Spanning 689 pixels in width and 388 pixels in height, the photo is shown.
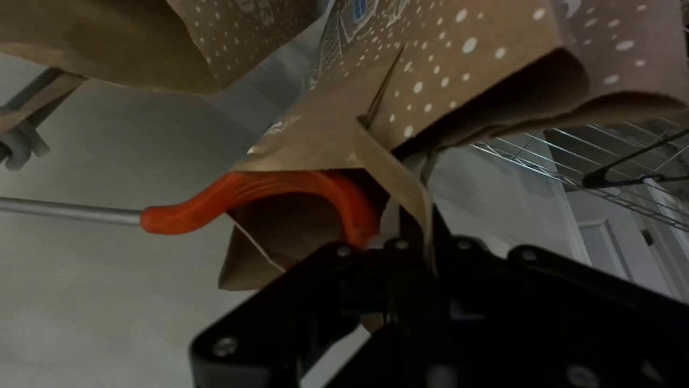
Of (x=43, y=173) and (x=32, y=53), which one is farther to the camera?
(x=43, y=173)

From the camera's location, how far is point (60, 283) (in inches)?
17.28

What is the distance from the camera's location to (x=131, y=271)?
0.479m

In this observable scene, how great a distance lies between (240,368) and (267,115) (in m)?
0.679

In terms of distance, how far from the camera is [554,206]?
3.678ft

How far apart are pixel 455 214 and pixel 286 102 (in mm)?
443

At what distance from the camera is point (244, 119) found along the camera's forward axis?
0.692 m

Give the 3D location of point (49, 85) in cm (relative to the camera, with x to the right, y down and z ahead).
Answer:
(-22.4, -8.3, 29.8)

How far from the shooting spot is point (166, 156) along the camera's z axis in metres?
0.576

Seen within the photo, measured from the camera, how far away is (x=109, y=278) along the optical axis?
463 millimetres

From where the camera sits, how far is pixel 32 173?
0.473 meters

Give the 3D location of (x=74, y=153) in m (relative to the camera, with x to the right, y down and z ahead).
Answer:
(-0.352, -0.054, 0.511)

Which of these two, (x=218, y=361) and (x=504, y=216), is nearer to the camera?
(x=218, y=361)

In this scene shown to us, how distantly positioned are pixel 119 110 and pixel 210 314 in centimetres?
33.0

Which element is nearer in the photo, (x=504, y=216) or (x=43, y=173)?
(x=43, y=173)

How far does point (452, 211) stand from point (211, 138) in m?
0.544

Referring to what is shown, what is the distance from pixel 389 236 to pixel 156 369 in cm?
40.9

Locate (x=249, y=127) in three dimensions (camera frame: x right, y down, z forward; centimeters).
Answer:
(-16.9, -11.7, 68.7)

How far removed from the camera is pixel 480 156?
3.579 feet

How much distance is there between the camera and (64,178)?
49.0 centimetres

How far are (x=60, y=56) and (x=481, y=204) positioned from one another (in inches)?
34.43

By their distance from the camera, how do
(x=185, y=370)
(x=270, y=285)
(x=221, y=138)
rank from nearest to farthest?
(x=185, y=370)
(x=270, y=285)
(x=221, y=138)

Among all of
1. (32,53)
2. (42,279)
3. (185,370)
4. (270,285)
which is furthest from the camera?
(42,279)
